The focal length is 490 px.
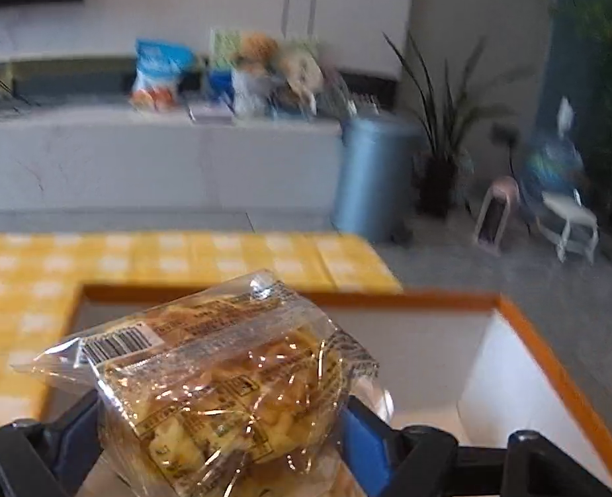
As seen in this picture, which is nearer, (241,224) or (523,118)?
(241,224)

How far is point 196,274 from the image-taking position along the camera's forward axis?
51.4 cm

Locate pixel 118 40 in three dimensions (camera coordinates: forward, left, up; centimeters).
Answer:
(151.9, 61.9, 73.3)

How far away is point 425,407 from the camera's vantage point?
388mm

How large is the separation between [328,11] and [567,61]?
117.8 cm

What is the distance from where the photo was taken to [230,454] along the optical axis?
0.358 feet

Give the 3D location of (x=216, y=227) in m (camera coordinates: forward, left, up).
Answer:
(1.540, 0.279, 0.068)

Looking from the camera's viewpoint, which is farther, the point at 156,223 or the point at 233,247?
the point at 156,223

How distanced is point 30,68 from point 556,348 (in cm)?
191.8

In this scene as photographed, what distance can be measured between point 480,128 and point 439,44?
1.405ft

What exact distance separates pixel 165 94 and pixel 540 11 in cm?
165.8

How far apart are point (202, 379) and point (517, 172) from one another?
2.359m

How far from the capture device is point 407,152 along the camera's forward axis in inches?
59.37

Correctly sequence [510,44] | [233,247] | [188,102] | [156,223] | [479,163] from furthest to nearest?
[479,163] → [510,44] → [188,102] → [156,223] → [233,247]

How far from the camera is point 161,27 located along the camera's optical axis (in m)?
1.541

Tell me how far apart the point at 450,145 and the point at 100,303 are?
5.777ft

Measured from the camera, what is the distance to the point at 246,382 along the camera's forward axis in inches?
4.84

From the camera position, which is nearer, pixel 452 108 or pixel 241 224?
pixel 241 224

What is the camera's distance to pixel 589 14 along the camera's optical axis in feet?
5.797

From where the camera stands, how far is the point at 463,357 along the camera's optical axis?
1.207ft

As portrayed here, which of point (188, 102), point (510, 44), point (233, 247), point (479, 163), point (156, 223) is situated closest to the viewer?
point (233, 247)

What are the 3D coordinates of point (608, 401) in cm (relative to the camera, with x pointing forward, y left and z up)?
(110.1, -82.9, -37.9)

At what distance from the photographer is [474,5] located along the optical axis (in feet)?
5.856
